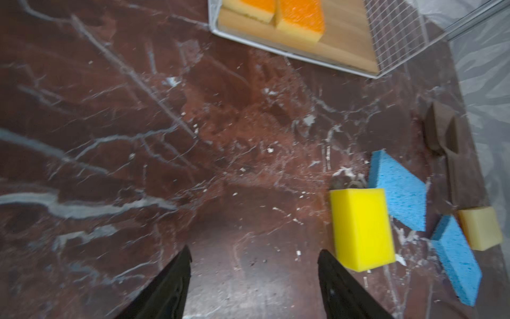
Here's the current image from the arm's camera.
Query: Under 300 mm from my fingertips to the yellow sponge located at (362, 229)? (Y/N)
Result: Y
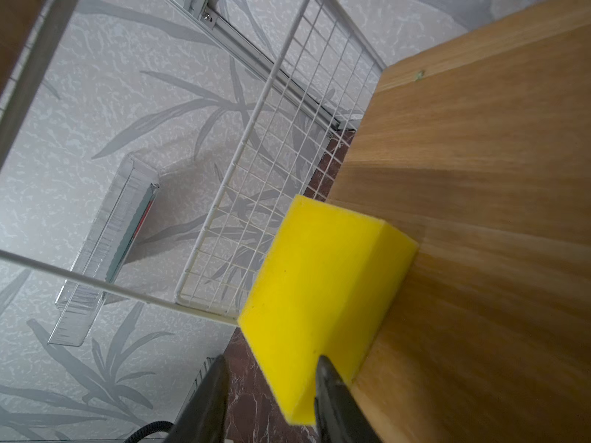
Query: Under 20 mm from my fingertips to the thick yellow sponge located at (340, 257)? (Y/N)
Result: N
